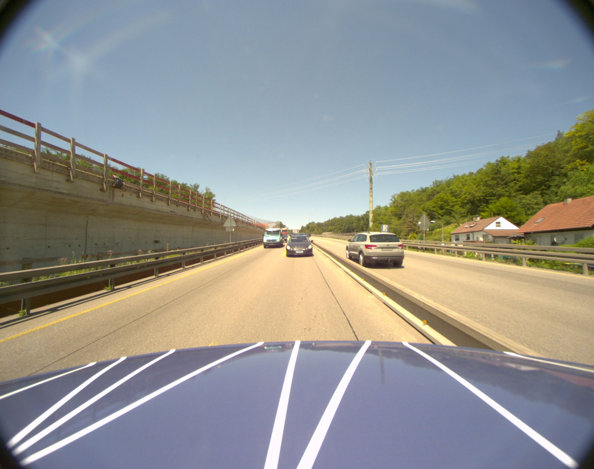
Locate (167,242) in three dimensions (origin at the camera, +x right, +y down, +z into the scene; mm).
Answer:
(-10141, 441, 16247)

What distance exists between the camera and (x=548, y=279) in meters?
6.97

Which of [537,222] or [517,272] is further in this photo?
[537,222]

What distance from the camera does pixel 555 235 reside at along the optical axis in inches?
1109

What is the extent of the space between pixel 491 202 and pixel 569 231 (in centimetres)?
4236

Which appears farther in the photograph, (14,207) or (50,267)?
(50,267)

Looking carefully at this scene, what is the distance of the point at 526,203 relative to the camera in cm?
4948

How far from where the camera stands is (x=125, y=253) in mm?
12239

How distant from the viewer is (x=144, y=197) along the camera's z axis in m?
12.3

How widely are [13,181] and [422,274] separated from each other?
47.3 feet

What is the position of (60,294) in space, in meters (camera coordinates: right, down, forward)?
(-5.45, 1.32, 4.79)

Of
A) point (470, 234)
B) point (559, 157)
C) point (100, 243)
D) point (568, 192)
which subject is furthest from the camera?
point (559, 157)

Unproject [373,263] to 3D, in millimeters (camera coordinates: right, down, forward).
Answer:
(2841, 994, 7874)

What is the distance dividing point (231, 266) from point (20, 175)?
7974mm

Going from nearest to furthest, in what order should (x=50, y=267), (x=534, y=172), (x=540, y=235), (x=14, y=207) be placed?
(x=14, y=207) → (x=50, y=267) → (x=540, y=235) → (x=534, y=172)

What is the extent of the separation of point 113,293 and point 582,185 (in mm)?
58290

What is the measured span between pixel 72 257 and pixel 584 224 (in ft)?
151

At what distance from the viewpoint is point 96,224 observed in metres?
10.5

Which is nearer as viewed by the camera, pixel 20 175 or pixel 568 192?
pixel 20 175

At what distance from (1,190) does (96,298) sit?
4.60m

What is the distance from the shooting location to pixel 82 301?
6026 millimetres

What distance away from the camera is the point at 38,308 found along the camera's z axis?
5286mm

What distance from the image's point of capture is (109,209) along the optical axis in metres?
10.2
